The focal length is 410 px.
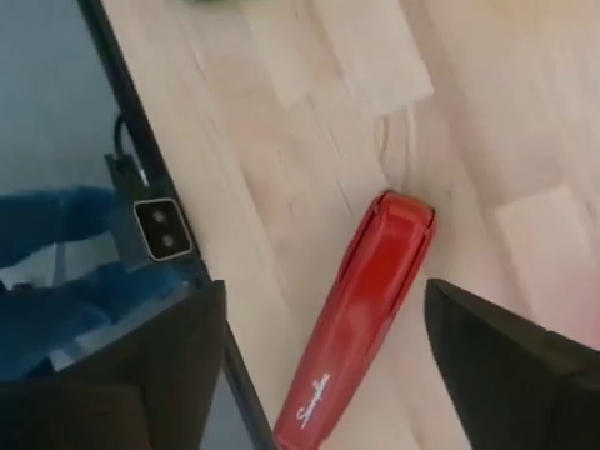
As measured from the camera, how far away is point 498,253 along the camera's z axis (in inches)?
9.74

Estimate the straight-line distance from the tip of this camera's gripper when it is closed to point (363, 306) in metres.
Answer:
0.119

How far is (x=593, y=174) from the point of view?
0.748ft

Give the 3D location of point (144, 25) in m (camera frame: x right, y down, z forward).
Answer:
(-0.118, -0.151, 0.305)

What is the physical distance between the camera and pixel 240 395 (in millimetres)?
310

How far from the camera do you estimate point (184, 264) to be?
299 mm

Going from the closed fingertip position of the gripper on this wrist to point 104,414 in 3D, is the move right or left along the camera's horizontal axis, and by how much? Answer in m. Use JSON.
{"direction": "left", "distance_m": 0.031}

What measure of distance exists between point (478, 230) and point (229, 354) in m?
0.199

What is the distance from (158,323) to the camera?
3.00 inches

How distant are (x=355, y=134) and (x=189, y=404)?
8.60 inches

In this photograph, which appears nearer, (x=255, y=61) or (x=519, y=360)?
(x=519, y=360)

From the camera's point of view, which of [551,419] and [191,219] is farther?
[191,219]

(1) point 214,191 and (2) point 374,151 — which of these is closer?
(2) point 374,151

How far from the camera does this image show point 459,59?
9.53 inches

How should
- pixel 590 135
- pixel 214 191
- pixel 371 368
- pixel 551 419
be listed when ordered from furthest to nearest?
1. pixel 214 191
2. pixel 371 368
3. pixel 590 135
4. pixel 551 419

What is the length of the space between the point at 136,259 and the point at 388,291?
161mm

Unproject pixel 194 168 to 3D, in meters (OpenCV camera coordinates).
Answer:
(-0.080, -0.043, 0.304)

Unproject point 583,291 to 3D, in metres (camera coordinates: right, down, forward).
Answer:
(0.164, 0.039, 0.236)

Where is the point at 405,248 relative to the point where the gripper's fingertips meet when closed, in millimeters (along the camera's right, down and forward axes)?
(49, -7, 110)

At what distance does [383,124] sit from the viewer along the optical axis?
0.851 feet

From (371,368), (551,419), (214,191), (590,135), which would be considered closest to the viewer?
(551,419)

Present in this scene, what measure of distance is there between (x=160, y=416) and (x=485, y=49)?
10.01 inches

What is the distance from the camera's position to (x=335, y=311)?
0.745ft

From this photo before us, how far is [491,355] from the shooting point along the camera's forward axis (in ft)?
0.255

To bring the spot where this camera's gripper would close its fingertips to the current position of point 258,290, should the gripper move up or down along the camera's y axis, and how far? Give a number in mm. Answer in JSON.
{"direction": "down", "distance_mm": 29}

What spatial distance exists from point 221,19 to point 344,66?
0.097 m

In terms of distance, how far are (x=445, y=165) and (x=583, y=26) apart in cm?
10.0
